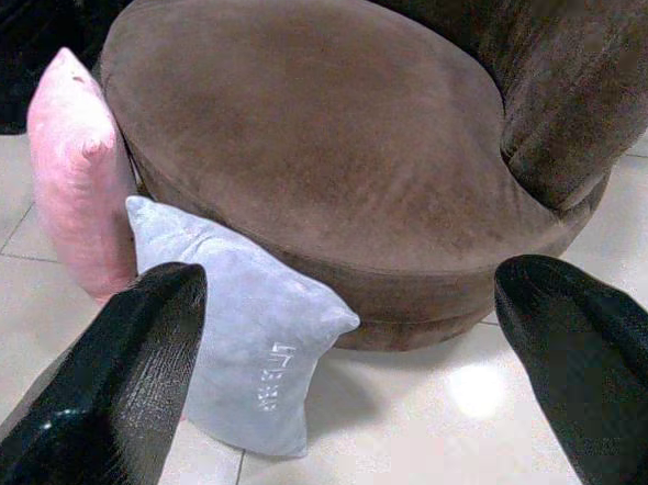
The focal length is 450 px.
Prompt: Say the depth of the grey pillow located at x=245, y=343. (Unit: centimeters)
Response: 44.4

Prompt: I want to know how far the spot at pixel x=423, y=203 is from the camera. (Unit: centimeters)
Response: 51.9

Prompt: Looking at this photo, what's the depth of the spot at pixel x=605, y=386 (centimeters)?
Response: 7.2

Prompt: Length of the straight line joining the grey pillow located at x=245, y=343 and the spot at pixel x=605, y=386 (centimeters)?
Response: 40.0

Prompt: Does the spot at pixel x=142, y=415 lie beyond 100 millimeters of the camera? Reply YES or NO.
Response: NO

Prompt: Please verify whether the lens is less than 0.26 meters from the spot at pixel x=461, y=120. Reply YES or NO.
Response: NO

